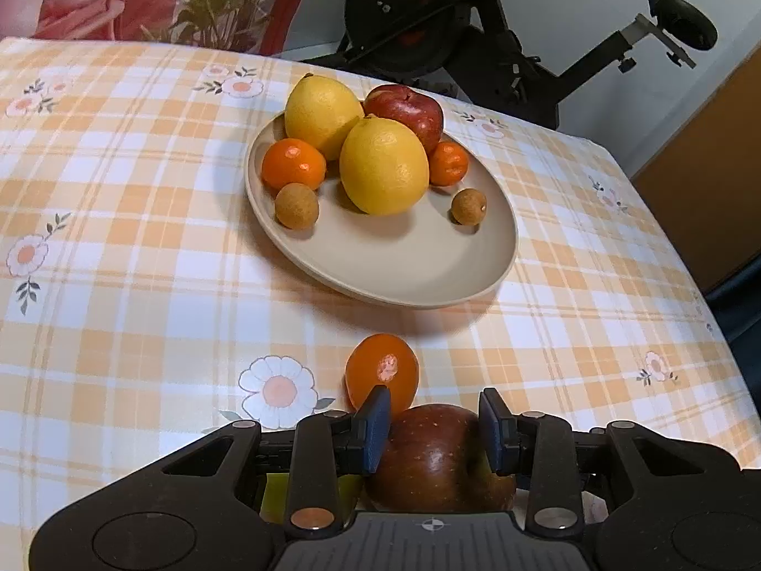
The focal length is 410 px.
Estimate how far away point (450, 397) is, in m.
0.231
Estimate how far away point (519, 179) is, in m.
0.396
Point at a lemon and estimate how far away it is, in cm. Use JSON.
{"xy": [385, 170], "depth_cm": 23.8}
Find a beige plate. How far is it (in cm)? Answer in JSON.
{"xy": [419, 260], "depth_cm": 27.1}
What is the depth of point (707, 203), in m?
0.712
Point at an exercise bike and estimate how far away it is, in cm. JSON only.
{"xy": [409, 3], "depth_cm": 104.5}
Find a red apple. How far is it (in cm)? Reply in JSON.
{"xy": [397, 103], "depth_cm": 26.8}
